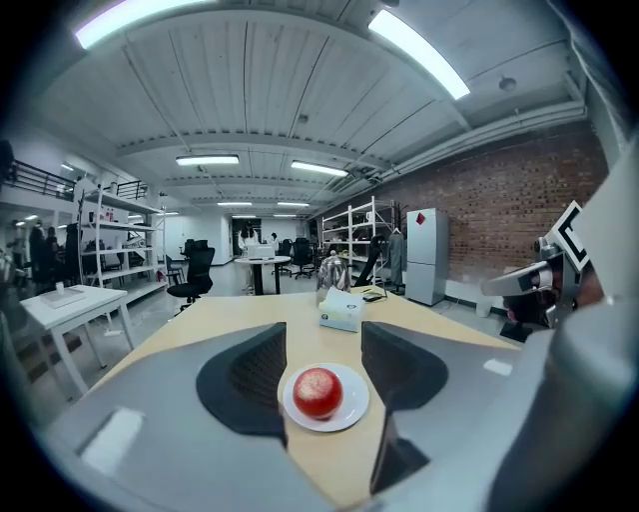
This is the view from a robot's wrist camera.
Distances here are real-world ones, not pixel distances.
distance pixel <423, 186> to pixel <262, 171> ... 12.0 feet.
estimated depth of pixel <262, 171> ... 11.0 feet.
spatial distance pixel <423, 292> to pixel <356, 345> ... 7.5 feet.
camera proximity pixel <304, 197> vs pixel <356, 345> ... Pixel <356, 345>.
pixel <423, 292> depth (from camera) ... 6.8 feet.
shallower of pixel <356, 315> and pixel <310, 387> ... Pixel <310, 387>.
